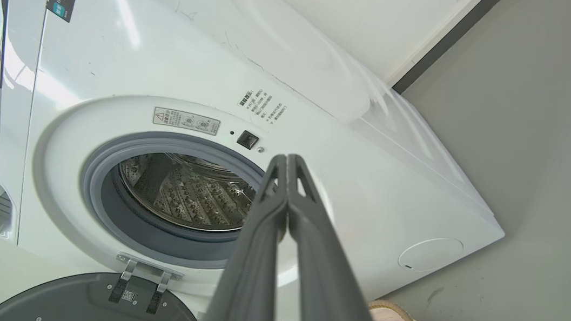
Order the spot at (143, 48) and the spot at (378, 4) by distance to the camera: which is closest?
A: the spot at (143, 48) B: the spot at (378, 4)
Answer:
A
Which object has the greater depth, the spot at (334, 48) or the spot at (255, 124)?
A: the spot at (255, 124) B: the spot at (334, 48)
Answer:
B
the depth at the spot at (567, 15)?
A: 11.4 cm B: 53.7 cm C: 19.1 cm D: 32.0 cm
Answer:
B
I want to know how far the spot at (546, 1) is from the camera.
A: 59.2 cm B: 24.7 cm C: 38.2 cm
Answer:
A
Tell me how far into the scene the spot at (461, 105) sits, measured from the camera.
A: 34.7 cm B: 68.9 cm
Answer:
B
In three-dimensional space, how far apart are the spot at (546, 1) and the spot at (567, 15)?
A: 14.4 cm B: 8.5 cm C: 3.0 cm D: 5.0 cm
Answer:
B
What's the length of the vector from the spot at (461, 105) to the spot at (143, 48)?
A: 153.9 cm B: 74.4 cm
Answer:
B
